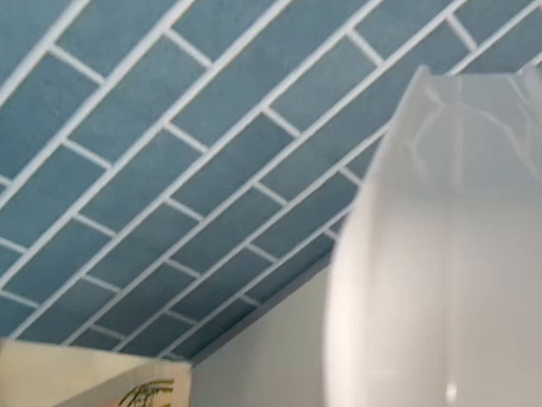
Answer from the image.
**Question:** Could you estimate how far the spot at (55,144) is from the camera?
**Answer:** 53 cm

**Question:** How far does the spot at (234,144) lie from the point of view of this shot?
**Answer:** 52 cm

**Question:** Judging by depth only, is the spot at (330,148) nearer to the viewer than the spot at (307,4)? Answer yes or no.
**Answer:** no

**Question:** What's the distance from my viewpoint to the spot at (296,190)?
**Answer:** 55 cm

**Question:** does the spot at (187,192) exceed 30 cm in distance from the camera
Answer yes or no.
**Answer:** yes

